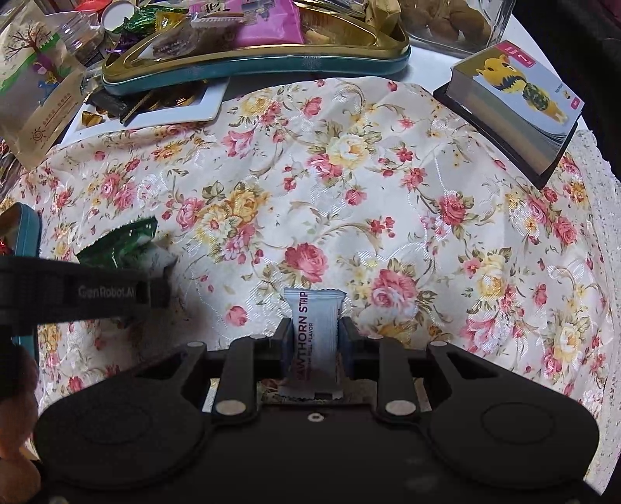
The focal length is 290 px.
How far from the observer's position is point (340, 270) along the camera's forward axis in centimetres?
18.1

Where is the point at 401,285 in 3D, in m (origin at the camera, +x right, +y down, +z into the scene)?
(0.051, 0.019, 0.172)

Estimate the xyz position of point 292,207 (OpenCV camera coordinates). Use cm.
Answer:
(-1.7, -3.1, 19.1)

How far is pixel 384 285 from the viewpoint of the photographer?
0.577 ft

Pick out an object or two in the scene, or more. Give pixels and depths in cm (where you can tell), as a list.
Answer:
- white hawthorn strip packet (312, 341): 13.6 cm
- boxed card (520, 104): 17.2 cm
- glass jar (458, 23)

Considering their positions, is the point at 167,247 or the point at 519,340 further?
the point at 167,247

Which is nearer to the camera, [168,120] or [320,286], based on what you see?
[320,286]

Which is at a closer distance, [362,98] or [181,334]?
[181,334]

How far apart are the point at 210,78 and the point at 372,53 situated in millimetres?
144

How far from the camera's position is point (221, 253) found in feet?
0.627

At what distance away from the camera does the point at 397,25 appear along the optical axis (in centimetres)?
20.7

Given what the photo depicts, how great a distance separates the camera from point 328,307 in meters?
0.140

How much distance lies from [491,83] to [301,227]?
202 mm

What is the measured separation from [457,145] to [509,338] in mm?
148

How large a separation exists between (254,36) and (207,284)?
20.6 cm

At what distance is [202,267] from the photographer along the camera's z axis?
189 mm

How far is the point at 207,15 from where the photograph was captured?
150 mm

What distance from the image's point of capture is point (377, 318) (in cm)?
17.0
